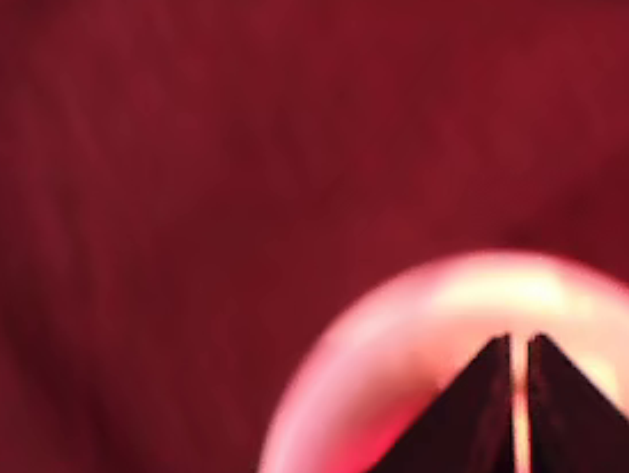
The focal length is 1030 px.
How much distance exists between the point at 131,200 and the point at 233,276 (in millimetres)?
33

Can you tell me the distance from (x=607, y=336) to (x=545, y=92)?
0.351 feet

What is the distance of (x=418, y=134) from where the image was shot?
27.4cm

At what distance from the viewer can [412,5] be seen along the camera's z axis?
28.5 centimetres

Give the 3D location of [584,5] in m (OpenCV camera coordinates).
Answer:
(0.075, -0.065, 0.280)

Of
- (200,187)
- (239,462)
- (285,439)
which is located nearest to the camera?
(285,439)

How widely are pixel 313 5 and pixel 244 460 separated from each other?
0.12 metres

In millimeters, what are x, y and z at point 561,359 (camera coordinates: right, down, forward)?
(29, 14, 120)

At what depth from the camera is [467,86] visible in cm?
27.7

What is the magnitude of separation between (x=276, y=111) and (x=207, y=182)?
26mm

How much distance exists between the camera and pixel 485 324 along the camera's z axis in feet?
0.62

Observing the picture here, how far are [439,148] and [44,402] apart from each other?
11.4 centimetres

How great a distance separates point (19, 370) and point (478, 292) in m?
0.13

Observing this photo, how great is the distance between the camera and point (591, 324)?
18.4 centimetres

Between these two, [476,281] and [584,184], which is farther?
[584,184]

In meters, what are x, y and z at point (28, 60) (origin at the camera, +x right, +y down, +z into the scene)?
(-0.075, -0.047, 0.289)

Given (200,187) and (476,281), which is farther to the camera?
(200,187)

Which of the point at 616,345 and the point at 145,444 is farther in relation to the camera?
the point at 145,444

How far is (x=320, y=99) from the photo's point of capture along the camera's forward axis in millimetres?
280

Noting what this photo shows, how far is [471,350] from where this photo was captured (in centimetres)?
19.2

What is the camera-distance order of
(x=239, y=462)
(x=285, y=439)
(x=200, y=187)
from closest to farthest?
(x=285, y=439), (x=239, y=462), (x=200, y=187)

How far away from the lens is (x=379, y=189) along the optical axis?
10.66 inches

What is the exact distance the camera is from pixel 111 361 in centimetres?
26.4
